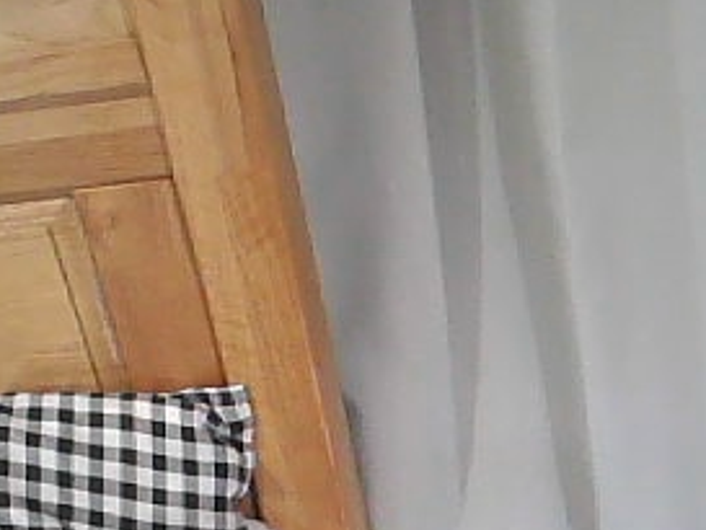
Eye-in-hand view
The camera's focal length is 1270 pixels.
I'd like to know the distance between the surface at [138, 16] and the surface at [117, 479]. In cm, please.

roughly 29.0cm

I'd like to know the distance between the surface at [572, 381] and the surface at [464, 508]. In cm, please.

roughly 15.7cm

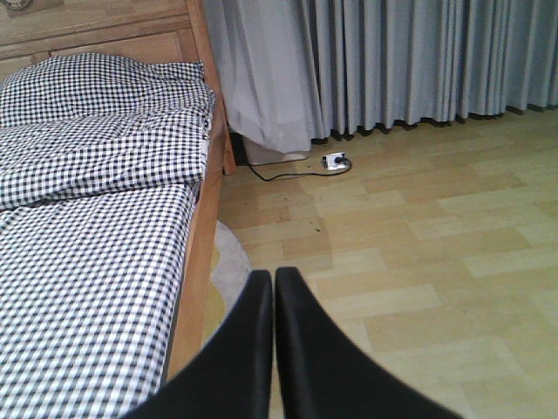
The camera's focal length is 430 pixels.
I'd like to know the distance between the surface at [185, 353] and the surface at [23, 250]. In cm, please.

roughly 45.3cm

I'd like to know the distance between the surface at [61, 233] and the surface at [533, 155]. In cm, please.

roughly 196.7cm

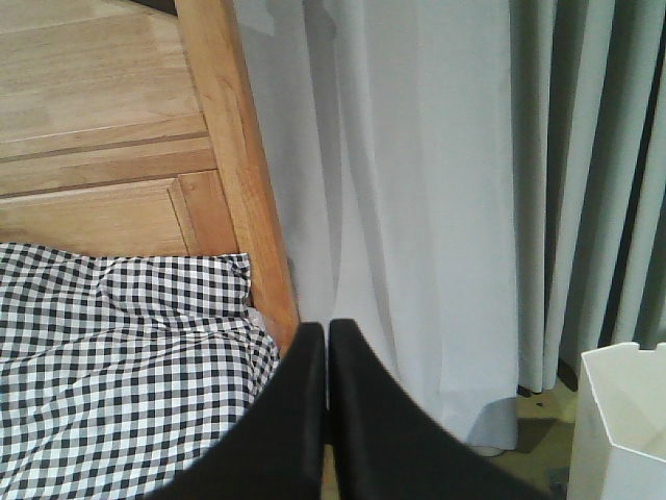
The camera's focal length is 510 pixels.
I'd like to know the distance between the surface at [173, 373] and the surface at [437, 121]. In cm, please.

roughly 54.5cm

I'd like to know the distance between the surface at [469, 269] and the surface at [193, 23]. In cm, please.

roughly 60.3cm

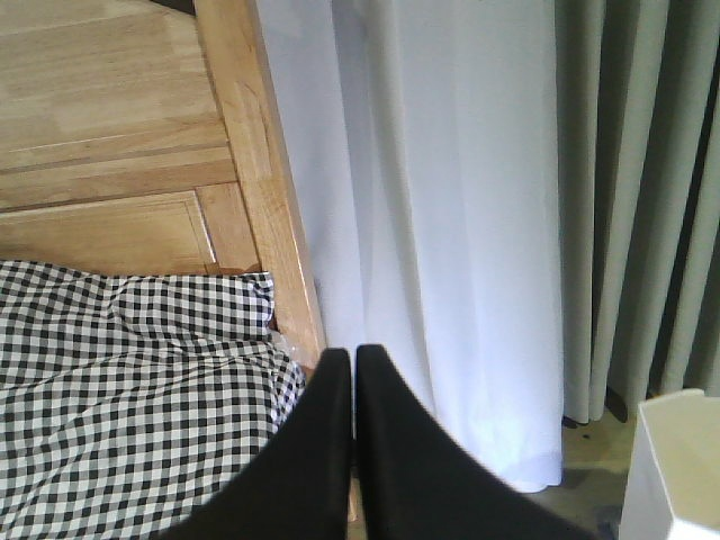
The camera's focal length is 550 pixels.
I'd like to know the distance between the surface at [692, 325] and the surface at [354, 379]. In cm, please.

roughly 118.5cm

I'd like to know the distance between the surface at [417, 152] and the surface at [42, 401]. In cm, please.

roughly 58.5cm

